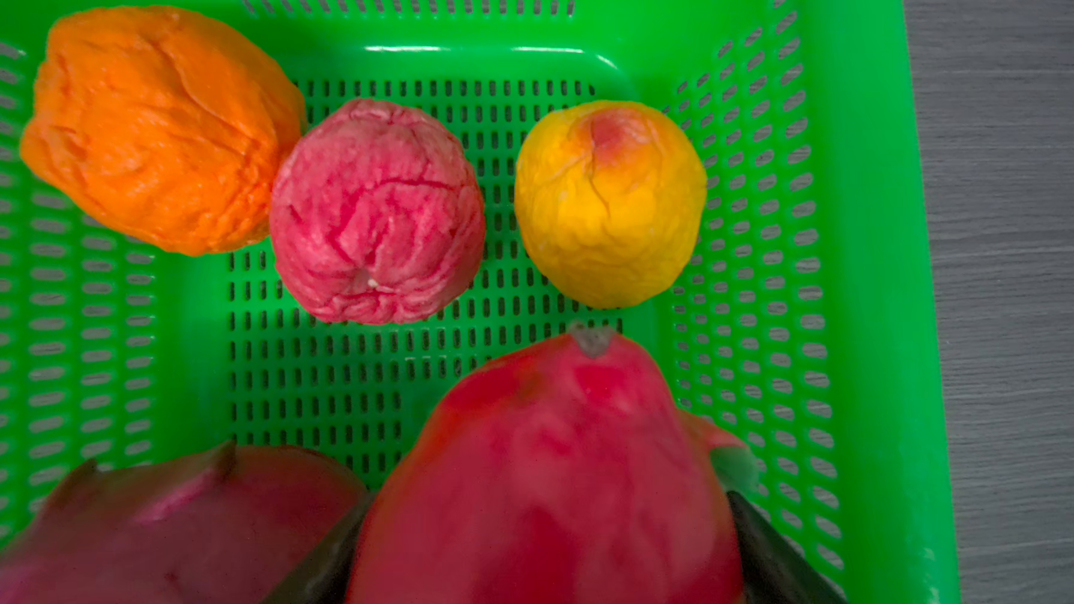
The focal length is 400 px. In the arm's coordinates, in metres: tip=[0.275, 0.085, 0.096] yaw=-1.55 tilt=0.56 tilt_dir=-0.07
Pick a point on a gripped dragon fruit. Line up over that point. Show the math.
Gripped dragon fruit: pixel (548, 480)
Going straight down, the gripper lands at: (559, 511)
Error right in the picture ≈ -0.004 m
Error up in the picture ≈ 0.019 m
Picture right, in the arm's axes = (cos(yaw), sin(yaw)) = (cos(-1.55), sin(-1.55)) = (0.021, -1.000)
Picture up, in the arm's axes = (-sin(yaw), cos(yaw)) = (1.000, 0.021)
Move = error right · picture right + error up · picture up = -0.004 · (0.021, -1.000) + 0.019 · (1.000, 0.021) = (0.019, 0.004) m
New position = tip + move = (0.275, 0.085) + (0.019, 0.004) = (0.294, 0.089) m
Distance to move = √(0.019² + 0.004²) = 0.019 m
Lined up to begin with (within 0.02 m)? 0.019 < 0.02, so yes
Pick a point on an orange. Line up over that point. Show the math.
Orange: pixel (162, 130)
Going straight down, the gripper lands at: (559, 511)
Error right in the picture ≈ -0.109 m
Error up in the picture ≈ 0.090 m
Picture right, in the arm's axes = (cos(yaw), sin(yaw)) = (cos(-1.55), sin(-1.55)) = (0.021, -1.000)
Picture up, in the arm's axes = (-sin(yaw), cos(yaw)) = (1.000, 0.021)
Move = error right · picture right + error up · picture up = -0.109 · (0.021, -1.000) + 0.090 · (1.000, 0.021) = (0.088, 0.111) m
New position = tip + move = (0.275, 0.085) + (0.088, 0.111) = (0.363, 0.196) m
Distance to move = √(0.088² + 0.111²) = 0.142 m
Lined up to begin with (within 0.02 m)? 0.142 ≥ 0.02, so no
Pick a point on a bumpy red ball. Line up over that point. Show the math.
Bumpy red ball: pixel (377, 211)
Going straight down, the gripper lands at: (559, 511)
Error right in the picture ≈ -0.051 m
Error up in the picture ≈ 0.069 m
Picture right, in the arm's axes = (cos(yaw), sin(yaw)) = (cos(-1.55), sin(-1.55)) = (0.021, -1.000)
Picture up, in the arm's axes = (-sin(yaw), cos(yaw)) = (1.000, 0.021)
Move = error right · picture right + error up · picture up = -0.051 · (0.021, -1.000) + 0.069 · (1.000, 0.021) = (0.068, 0.052) m
New position = tip + move = (0.275, 0.085) + (0.068, 0.052) = (0.343, 0.137) m
Distance to move = √(0.068² + 0.052²) = 0.086 m
Lined up to begin with (within 0.02 m)? 0.086 ≥ 0.02, so no
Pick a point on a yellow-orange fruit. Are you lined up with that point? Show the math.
Yellow-orange fruit: pixel (611, 202)
Going straight down, the gripper lands at: (559, 511)
Error right in the picture ≈ 0.016 m
Error up in the picture ≈ 0.073 m
Picture right, in the arm's axes = (cos(yaw), sin(yaw)) = (cos(-1.55), sin(-1.55)) = (0.021, -1.000)
Picture up, in the arm's axes = (-sin(yaw), cos(yaw)) = (1.000, 0.021)
Move = error right · picture right + error up · picture up = 0.016 · (0.021, -1.000) + 0.073 · (1.000, 0.021) = (0.073, -0.014) m
New position = tip + move = (0.275, 0.085) + (0.073, -0.014) = (0.348, 0.071) m
Distance to move = √(0.073² + (-0.014)²) = 0.074 m
Lined up (within 0.02 m)? 0.074 ≥ 0.02, so no
